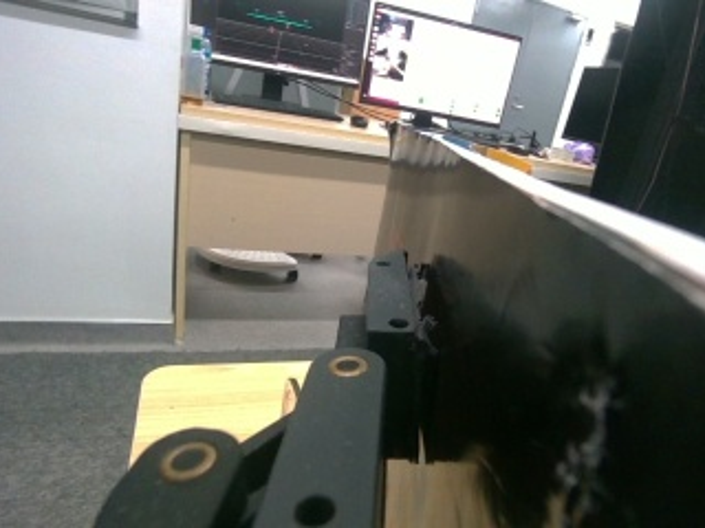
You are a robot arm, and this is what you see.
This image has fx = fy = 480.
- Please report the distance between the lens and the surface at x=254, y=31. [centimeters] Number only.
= 166.4
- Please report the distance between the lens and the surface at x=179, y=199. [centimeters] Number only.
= 140.0
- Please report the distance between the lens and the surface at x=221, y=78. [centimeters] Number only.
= 177.1
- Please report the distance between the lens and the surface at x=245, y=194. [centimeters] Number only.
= 146.6
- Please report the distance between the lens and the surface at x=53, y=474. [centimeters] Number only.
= 104.3
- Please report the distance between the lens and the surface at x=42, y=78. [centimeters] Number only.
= 121.3
